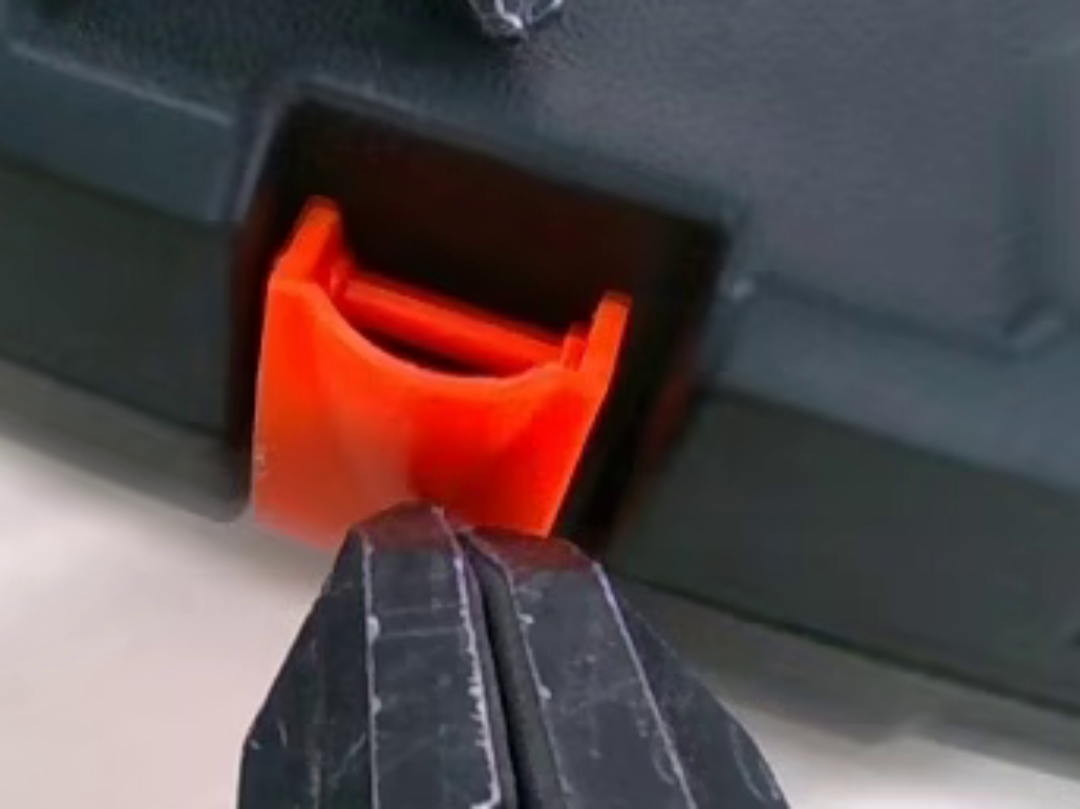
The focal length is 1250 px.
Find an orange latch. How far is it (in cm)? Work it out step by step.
Location: (429, 398)
Opposite edges: (261, 352), (581, 457)
Span in pixels = √((581 - 261)² + (457 - 352)²) = 337 px
Real span ≈ 2.6 cm
Depth = focal length · real span / span in pixels = 1250 · 2.6 / 337 = 9.6 cm
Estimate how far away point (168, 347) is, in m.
0.108
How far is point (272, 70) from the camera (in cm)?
9.5
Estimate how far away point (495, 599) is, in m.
0.080
